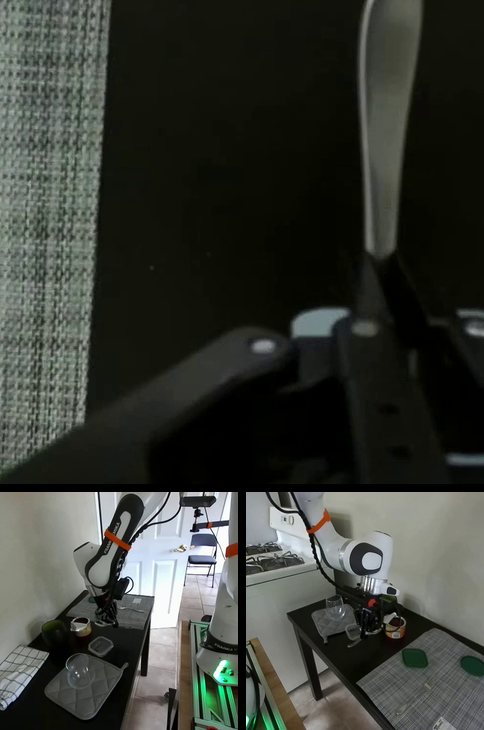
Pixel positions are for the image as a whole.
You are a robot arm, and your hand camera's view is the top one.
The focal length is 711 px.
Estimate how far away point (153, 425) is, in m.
0.100
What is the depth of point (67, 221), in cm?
24.5
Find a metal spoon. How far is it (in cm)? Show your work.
Location: (388, 95)
Opposite edges: (358, 112), (408, 117)
Span in the image = √((408 − 358)² + (117 − 112)²) = 50 px
True span ≈ 1.3 cm
Distance from the camera = focal length × true span ÷ span in the image = 711 × 1.3 ÷ 50 = 18.5 cm
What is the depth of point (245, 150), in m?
0.240
